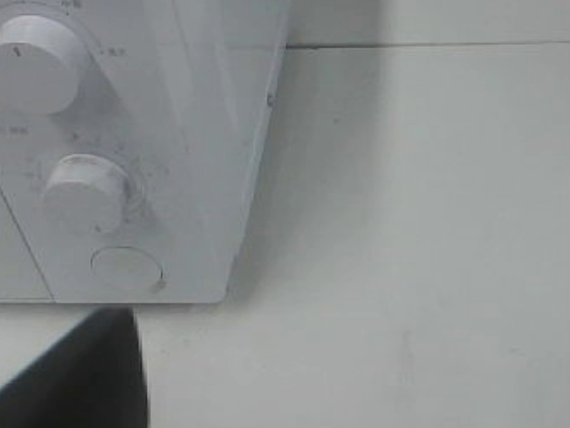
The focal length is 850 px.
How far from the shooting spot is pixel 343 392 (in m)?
0.428

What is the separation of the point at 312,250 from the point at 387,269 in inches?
1.77

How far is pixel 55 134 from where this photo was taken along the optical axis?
1.253 ft

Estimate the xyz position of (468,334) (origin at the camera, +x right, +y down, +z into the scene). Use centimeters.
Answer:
(9.5, 6.3, 44.5)

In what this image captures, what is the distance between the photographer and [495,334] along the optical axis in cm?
44.3

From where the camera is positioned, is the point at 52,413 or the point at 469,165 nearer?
the point at 52,413

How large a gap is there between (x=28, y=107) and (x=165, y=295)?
0.465ft

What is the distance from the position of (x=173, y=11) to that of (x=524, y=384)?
0.803ft

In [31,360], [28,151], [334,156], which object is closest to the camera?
[31,360]

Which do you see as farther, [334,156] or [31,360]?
[334,156]

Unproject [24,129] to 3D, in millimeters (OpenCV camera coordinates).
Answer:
(-112, -37, 382)

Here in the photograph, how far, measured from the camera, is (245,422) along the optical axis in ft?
1.388

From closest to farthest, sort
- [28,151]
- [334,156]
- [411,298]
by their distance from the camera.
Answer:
[28,151] < [411,298] < [334,156]

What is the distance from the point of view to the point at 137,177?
0.398m

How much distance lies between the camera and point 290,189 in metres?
0.525

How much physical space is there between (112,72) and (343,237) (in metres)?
0.190

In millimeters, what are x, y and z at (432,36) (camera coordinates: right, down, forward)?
(108, -131, 617)

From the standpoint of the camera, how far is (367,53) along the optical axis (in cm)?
60.9

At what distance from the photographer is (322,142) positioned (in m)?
0.550

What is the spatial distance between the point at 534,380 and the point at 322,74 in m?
0.267

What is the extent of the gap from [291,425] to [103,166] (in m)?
0.151

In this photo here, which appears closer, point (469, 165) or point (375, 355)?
point (375, 355)

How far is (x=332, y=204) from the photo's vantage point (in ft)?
1.685
